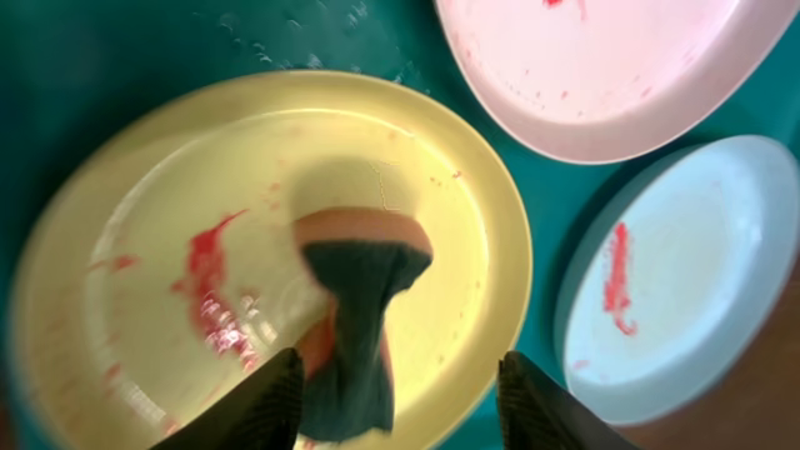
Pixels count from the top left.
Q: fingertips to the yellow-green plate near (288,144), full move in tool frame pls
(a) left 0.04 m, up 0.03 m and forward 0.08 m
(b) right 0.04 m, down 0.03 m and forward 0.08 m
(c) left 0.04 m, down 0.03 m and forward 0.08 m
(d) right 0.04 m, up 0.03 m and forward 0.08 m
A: a
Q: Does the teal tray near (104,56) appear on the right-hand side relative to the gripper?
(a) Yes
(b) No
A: b
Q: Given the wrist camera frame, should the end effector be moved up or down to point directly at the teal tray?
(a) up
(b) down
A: a
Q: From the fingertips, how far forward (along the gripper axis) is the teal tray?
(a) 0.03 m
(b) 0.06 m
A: b
